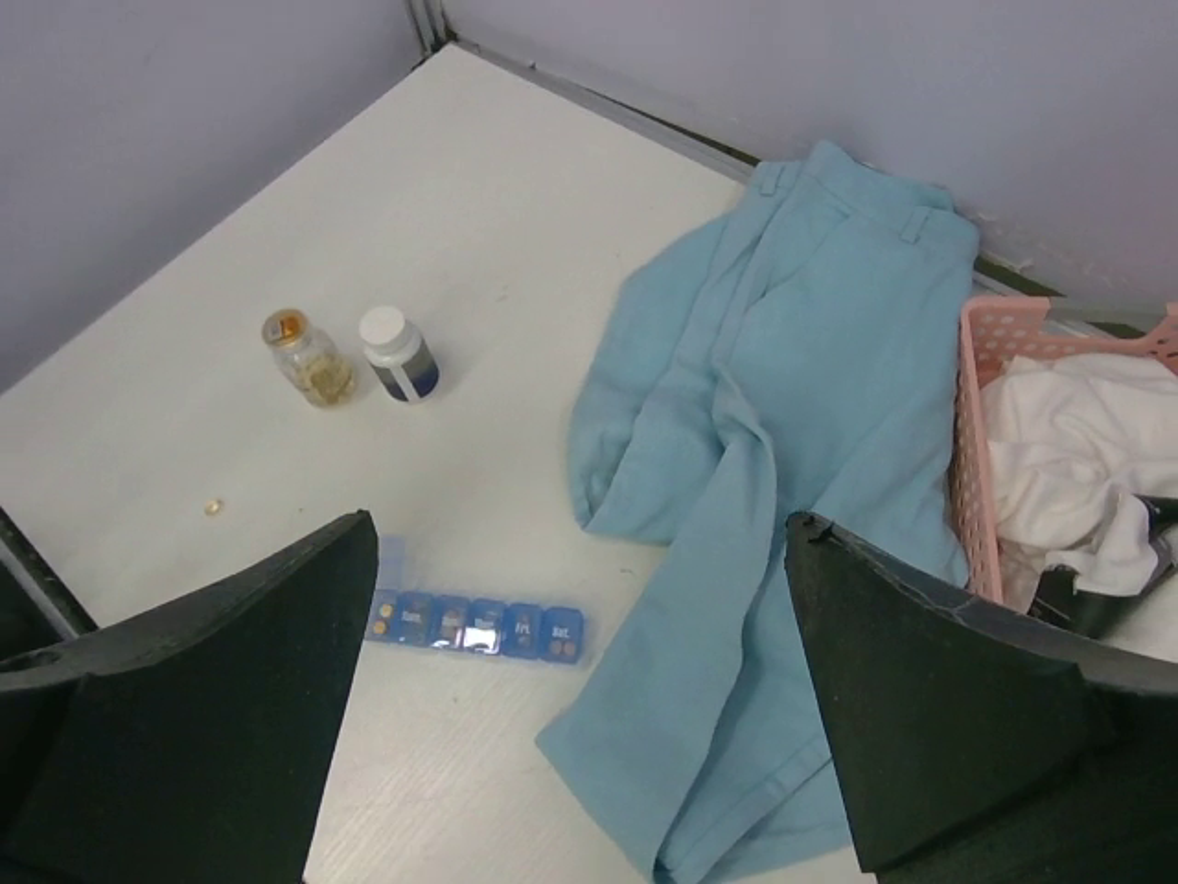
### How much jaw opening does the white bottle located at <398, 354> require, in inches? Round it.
2 in

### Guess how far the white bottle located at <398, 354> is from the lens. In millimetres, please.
587 mm

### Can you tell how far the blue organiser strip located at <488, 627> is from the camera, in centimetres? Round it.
53 cm

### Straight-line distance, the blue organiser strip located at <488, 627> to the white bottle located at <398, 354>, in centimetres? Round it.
23 cm

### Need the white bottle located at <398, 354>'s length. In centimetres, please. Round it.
9 cm

